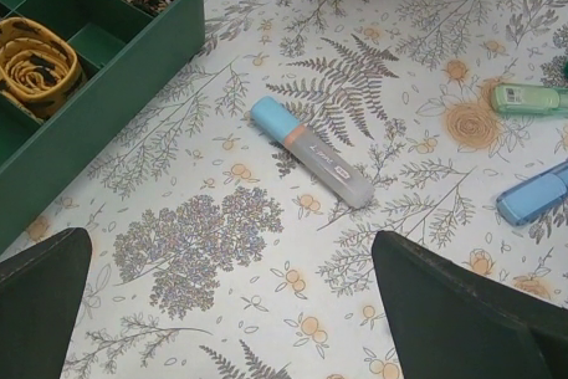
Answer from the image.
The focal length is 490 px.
Is it a move to the right to line the TCP up with the blue highlighter located at (545, 190)?
yes
Fingertips to the green highlighter located at (531, 100): how far?
roughly 0.352m
Camera distance of the blue highlighter located at (545, 190)?
0.359m, roughly.
